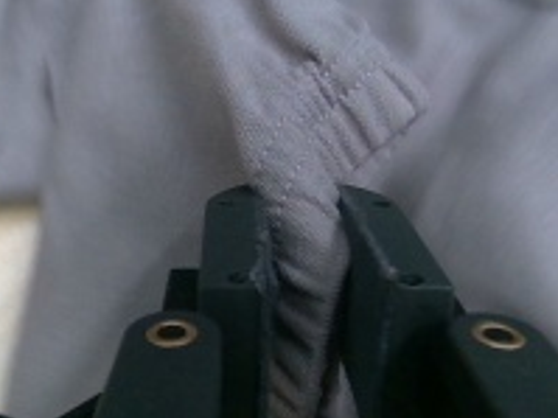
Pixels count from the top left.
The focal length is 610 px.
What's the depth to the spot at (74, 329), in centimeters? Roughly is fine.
11
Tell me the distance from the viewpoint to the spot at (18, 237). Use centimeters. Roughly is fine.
13
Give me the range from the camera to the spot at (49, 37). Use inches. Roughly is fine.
6
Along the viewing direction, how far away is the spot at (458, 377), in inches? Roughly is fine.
3
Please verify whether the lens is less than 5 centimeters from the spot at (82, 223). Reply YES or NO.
NO
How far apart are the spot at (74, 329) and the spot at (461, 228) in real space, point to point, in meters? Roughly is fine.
0.08
